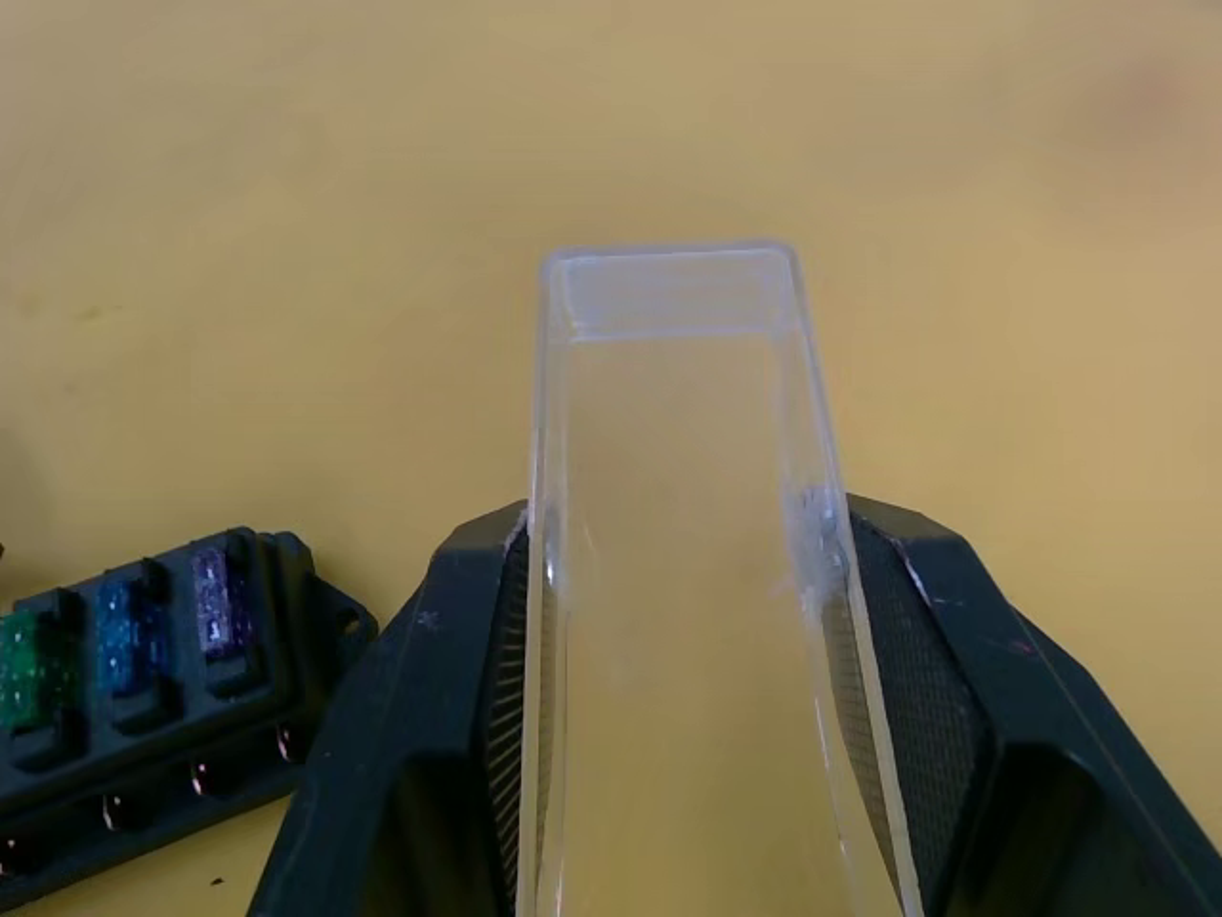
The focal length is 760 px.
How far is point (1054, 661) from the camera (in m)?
0.063
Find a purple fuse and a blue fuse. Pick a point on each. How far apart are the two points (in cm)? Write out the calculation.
Purple fuse: pixel (222, 621), depth ≈ 12.9 cm
Blue fuse: pixel (134, 654), depth ≈ 12.6 cm
Difference in the image plane ≈ 1.4 cm
Depth difference = 12.9 − 12.6 = 0.3 cm
Straight-line distance = √(difference in the image plane² + depth difference²) = √(1.4² + 0.3²) = 1.4 cm
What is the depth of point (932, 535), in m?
0.076
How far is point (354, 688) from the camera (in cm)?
6.2
